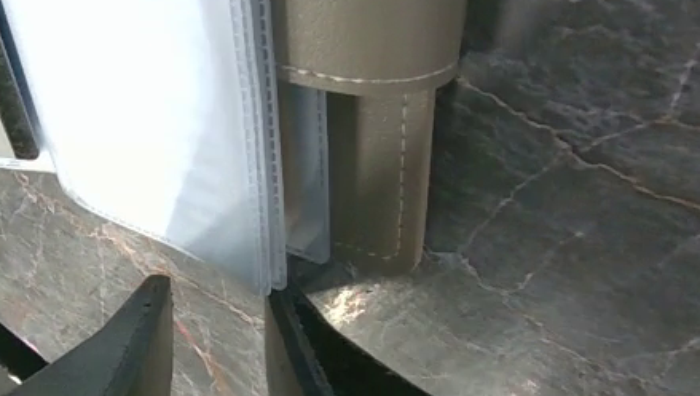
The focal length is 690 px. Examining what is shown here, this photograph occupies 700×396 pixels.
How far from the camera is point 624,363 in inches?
4.95

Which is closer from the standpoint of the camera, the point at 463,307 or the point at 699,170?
the point at 699,170

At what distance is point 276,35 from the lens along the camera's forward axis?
0.092 meters

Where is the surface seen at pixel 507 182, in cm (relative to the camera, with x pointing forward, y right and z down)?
(11.3, 2.4, -0.2)

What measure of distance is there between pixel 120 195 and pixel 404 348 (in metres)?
0.067

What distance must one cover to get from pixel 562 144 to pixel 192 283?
0.097m

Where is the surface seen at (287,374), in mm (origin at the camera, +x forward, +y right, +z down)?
(101, -9, 26)

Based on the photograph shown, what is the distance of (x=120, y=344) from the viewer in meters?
0.097

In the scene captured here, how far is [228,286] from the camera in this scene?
0.161 metres

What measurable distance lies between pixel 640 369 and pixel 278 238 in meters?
0.065

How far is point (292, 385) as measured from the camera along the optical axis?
0.310 ft

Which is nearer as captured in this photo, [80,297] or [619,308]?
[619,308]

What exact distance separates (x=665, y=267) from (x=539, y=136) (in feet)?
0.090

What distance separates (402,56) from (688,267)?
54mm

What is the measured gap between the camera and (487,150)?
0.112m

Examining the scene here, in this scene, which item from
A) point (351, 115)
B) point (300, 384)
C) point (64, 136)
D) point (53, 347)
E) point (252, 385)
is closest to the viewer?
point (300, 384)

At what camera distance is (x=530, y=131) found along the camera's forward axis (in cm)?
10.7

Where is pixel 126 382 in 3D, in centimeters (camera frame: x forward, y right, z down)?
(8.4, -2.8, 2.3)

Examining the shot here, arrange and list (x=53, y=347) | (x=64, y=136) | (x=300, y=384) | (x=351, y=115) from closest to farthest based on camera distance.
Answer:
(x=300, y=384)
(x=351, y=115)
(x=64, y=136)
(x=53, y=347)

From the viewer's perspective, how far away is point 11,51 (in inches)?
5.07

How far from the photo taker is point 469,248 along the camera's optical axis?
12.4 centimetres

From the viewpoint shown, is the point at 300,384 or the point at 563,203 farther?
the point at 563,203

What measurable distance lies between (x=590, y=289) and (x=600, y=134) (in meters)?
0.029
